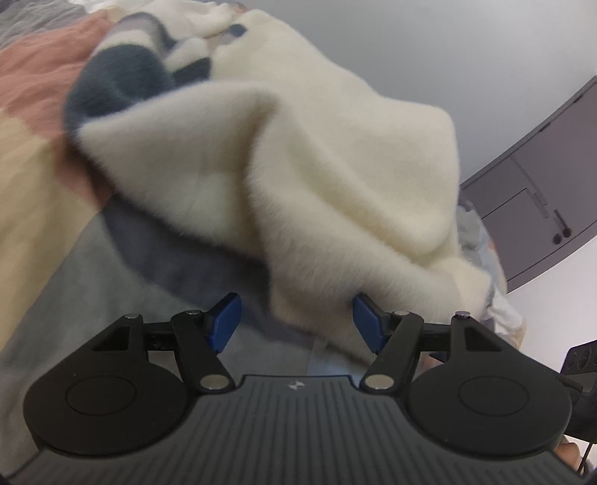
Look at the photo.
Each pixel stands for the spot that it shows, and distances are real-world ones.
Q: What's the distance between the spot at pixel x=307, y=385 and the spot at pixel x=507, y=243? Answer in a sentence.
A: I get 1658 millimetres.
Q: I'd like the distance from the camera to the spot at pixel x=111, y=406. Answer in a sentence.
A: The spot at pixel x=111, y=406 sits about 45 millimetres away.
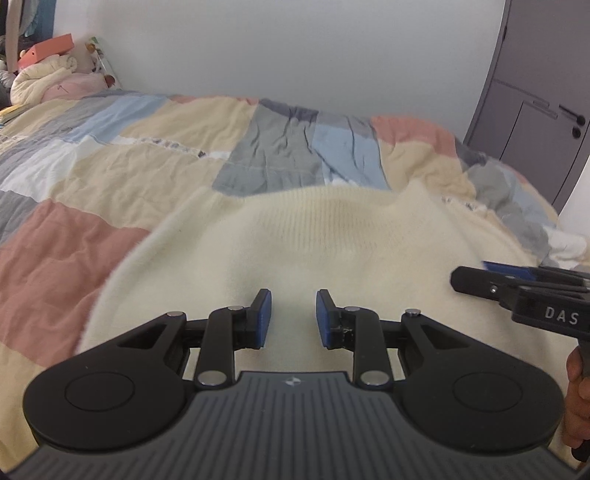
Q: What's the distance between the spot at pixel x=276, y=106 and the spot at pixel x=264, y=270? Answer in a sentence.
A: I get 567 millimetres.
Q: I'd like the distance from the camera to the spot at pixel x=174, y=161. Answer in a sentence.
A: The spot at pixel x=174, y=161 sits about 392 millimetres away.
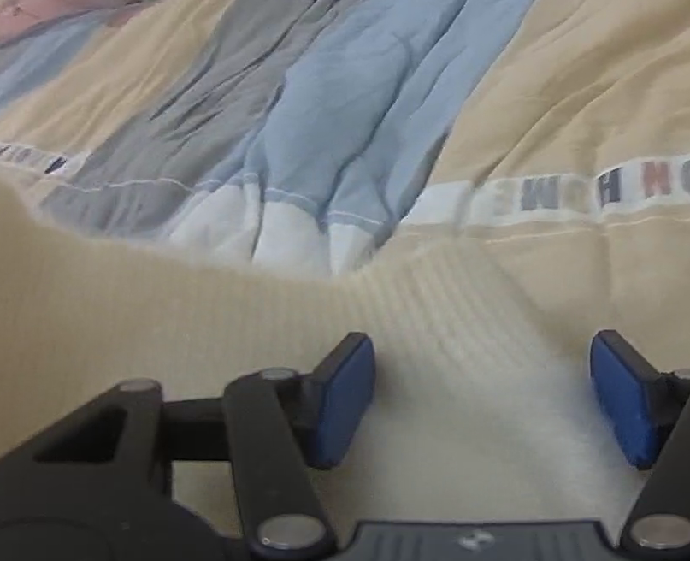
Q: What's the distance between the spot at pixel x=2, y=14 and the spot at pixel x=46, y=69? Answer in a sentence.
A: I get 1060 millimetres.
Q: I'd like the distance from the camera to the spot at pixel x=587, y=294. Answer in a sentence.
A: The spot at pixel x=587, y=294 sits about 191 millimetres away.
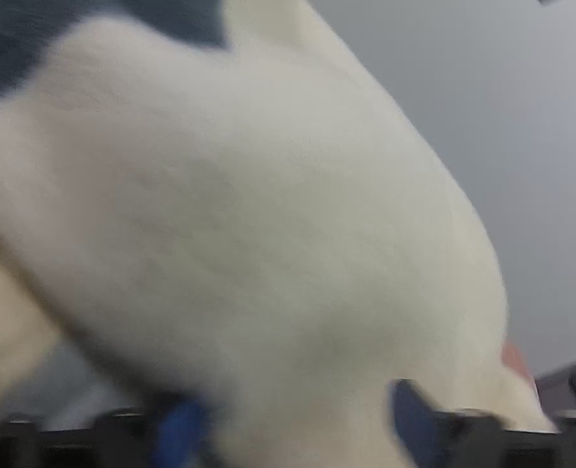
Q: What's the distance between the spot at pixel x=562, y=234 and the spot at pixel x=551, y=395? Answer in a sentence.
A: I get 641 millimetres.
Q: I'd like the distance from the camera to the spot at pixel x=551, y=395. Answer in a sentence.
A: The spot at pixel x=551, y=395 sits about 1562 millimetres away.
